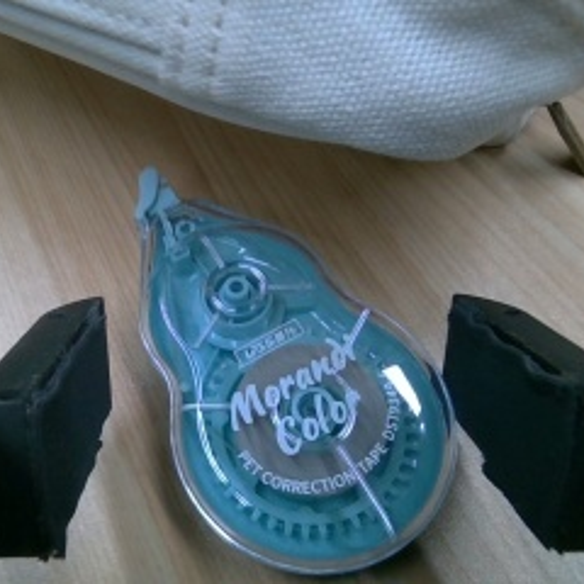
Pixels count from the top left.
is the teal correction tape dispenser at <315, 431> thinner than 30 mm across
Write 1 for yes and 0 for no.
0
